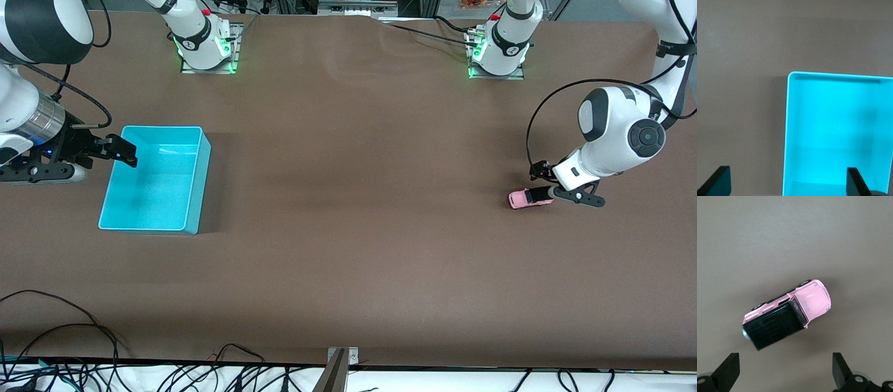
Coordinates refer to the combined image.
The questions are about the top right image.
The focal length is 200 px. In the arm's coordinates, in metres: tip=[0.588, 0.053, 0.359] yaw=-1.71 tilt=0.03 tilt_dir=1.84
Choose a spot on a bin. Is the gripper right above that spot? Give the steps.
Bin: at (840, 139)
Going straight down, the gripper lands at: (801, 105)
Offset right in the picture: about 0.104 m
Offset up in the picture: about -0.095 m
Picture right, in the arm's axes = (cos(yaw), sin(yaw)) = (cos(-1.71), sin(-1.71)) = (-0.139, -0.990)
Picture up, in the arm's axes = (-sin(yaw), cos(yaw)) = (0.990, -0.139)
Move = offset right * picture right + offset up * picture up = 0.104 * (-0.139, -0.990) + (-0.095) * (0.990, -0.139) = (-0.109, -0.090) m
Target = tip + move = (0.588, 0.053) + (-0.109, -0.090) = (0.479, -0.037) m
Length of the move = sqrt((-0.109)^2 + (-0.090)^2) = 0.141 m
Lined up (within 0.02 m)? 0.141 >= 0.02, so no
